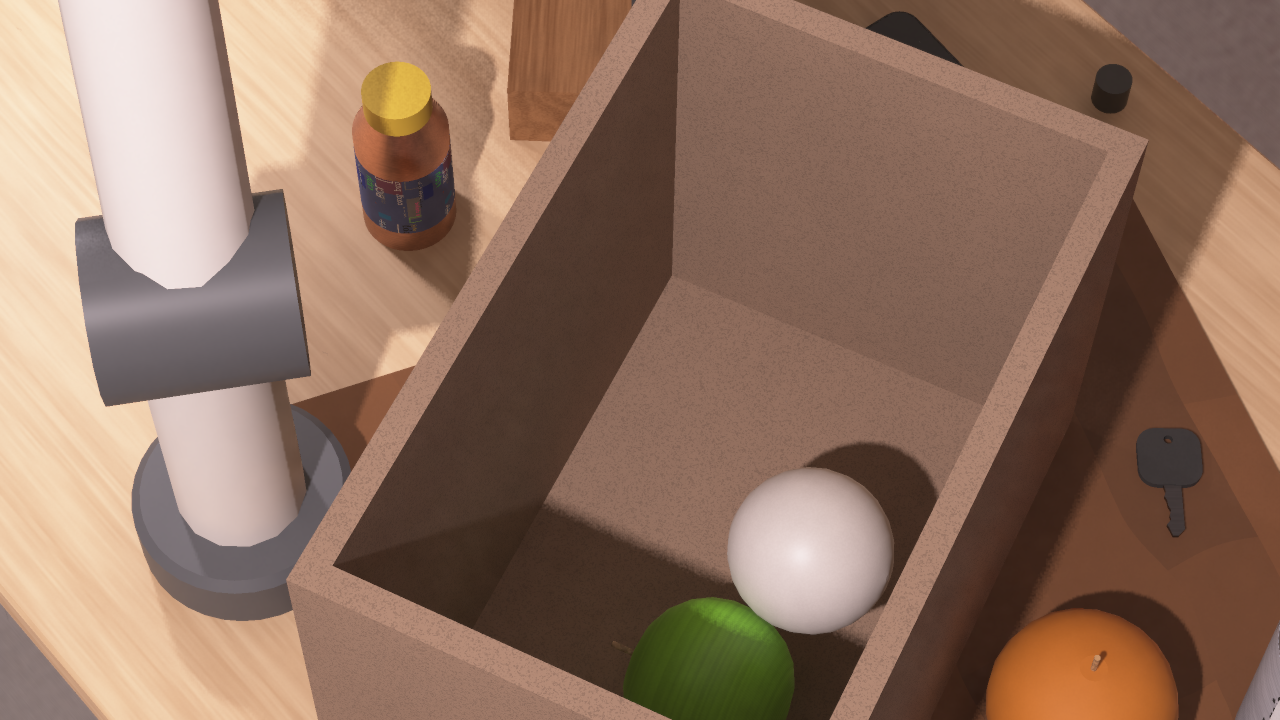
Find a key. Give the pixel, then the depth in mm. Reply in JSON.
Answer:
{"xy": [1170, 467], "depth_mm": 1286}

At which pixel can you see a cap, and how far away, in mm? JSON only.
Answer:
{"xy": [1111, 88], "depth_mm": 1371}

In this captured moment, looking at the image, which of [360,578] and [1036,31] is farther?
[1036,31]

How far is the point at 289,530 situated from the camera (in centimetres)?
123.3

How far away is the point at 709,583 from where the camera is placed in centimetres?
125.7

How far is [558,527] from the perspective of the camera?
1270 mm

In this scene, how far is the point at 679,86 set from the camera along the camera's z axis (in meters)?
1.20

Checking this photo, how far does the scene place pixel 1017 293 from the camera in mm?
1214

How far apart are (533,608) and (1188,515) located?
0.933 ft

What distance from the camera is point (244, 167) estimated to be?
3.522 ft

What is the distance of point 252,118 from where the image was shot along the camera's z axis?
1.38m

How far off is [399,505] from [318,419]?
203mm

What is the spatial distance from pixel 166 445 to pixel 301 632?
0.15m

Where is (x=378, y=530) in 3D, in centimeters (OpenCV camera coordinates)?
(-9.3, 6.1, 105.6)

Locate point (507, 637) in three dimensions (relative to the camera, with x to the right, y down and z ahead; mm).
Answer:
(-55, 116, 1245)

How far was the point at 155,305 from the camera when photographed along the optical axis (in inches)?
42.16

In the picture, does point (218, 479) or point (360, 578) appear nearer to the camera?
point (360, 578)

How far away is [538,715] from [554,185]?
0.20m

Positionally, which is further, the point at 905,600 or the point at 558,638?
the point at 558,638
